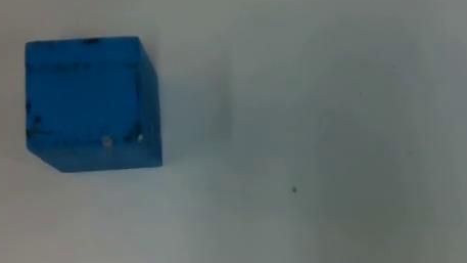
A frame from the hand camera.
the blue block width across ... 2.5 inches
